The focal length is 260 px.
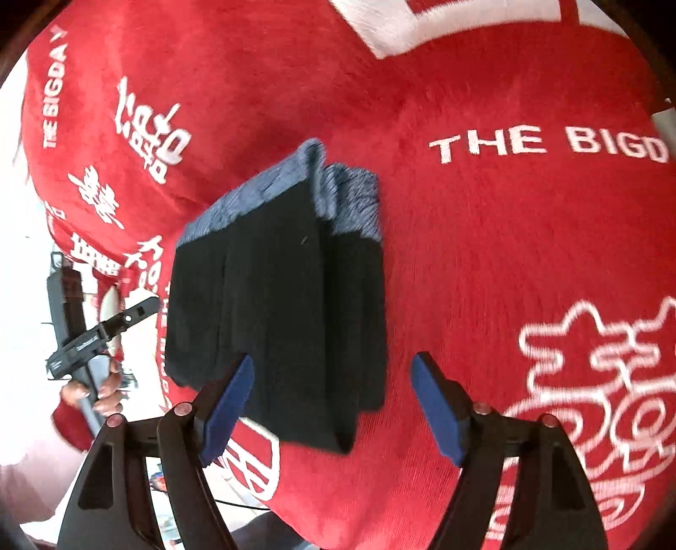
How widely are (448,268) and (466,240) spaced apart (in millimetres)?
26

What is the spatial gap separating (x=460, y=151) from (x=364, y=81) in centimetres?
10.4

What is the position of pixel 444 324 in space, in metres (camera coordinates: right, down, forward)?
(0.082, 0.026, 0.176)

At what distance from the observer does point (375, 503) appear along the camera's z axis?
180 millimetres

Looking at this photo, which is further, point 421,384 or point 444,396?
point 421,384

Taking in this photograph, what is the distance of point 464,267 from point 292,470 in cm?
27.9

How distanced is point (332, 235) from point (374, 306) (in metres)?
0.063

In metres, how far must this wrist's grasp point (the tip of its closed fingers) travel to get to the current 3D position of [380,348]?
0.073

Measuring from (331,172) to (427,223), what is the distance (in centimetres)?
8.8

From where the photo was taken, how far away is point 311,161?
0.644 feet

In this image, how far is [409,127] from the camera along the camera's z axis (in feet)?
0.706

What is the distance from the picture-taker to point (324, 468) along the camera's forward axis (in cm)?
22.0

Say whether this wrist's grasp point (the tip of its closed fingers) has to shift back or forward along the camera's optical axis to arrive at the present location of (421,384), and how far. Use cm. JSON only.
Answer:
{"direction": "back", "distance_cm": 2.8}

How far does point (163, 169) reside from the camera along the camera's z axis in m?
0.307

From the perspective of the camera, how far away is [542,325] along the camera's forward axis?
0.430ft

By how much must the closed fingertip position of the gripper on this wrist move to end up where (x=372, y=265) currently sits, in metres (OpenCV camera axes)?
(0.028, -0.054, 0.063)

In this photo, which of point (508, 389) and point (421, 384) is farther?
point (508, 389)

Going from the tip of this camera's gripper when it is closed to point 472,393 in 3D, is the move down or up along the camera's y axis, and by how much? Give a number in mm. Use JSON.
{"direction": "down", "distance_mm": 37}

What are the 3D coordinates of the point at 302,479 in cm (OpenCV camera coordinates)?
(-3.4, 21.9, 23.7)

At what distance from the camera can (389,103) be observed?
19.8 cm

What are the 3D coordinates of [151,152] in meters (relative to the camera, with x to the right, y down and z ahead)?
(-0.256, -0.190, 0.263)

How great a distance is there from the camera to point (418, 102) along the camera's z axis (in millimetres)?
190

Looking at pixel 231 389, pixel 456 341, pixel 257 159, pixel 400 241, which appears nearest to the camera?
pixel 231 389

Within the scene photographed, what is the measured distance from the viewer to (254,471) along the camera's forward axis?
0.947 feet

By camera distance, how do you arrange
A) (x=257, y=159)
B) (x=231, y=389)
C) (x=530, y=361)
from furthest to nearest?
(x=257, y=159) > (x=530, y=361) > (x=231, y=389)

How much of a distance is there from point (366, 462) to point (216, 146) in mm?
382

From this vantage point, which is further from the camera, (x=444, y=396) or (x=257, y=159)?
(x=257, y=159)
